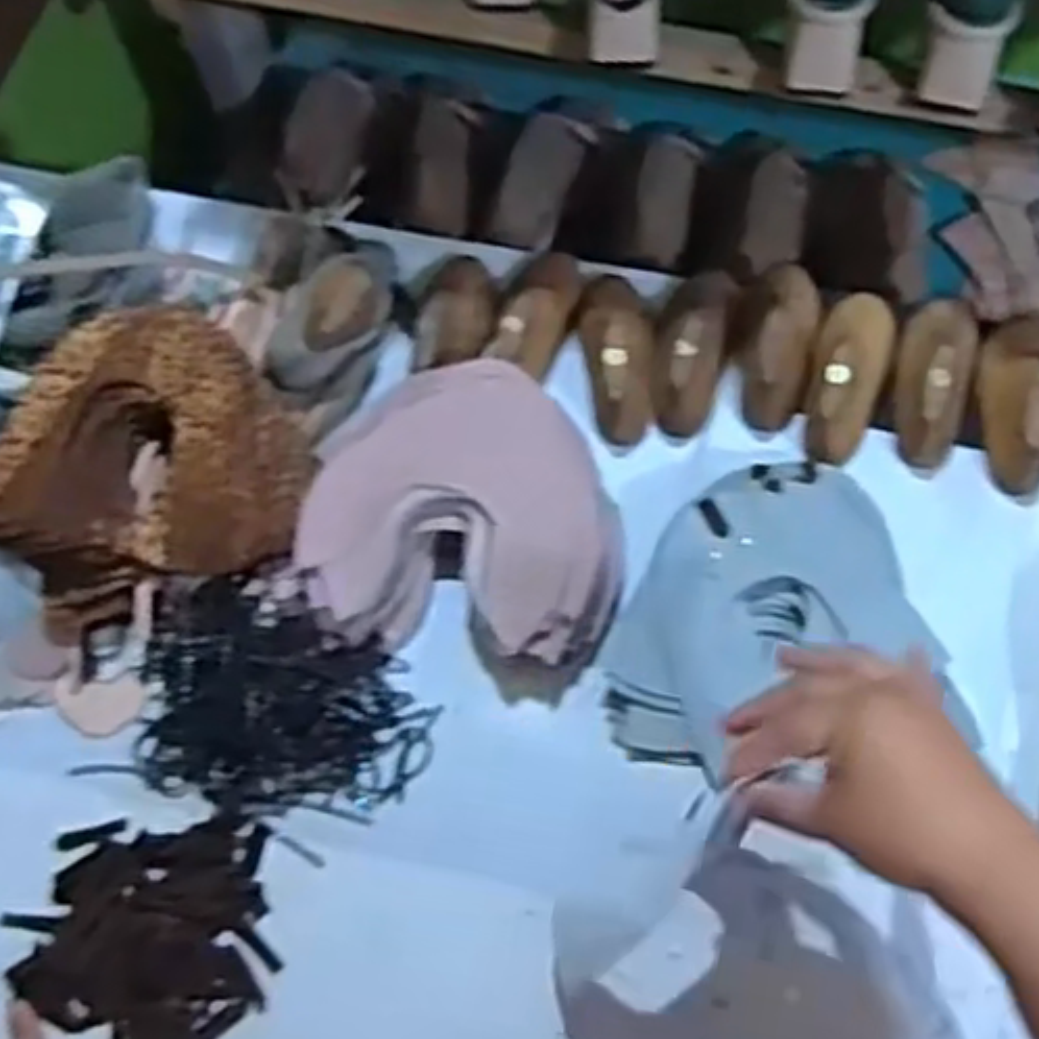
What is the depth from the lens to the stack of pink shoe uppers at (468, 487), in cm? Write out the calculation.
Opposite edges: (509, 365), (511, 692)
Physical size across the line of sight ≈ 20.5 cm
Size in pixels = √((511 - 509)² + (692 - 365)²) = 327 px
Focal length ≈ 1300 px
Distance from the camera = focal length · physical size / size in pixels = 1300 · 20.5 / 327 = 81.5 cm
